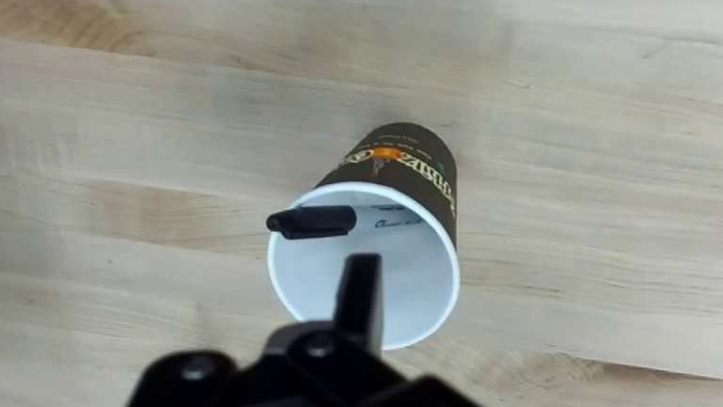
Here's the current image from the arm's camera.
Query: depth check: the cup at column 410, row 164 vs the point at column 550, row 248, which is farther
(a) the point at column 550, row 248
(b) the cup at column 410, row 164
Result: a
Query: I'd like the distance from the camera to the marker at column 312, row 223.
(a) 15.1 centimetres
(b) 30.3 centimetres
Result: b
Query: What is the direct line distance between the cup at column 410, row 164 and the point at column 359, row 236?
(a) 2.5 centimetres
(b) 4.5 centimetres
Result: b
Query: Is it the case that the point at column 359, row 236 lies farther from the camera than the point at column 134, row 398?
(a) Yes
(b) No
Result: a
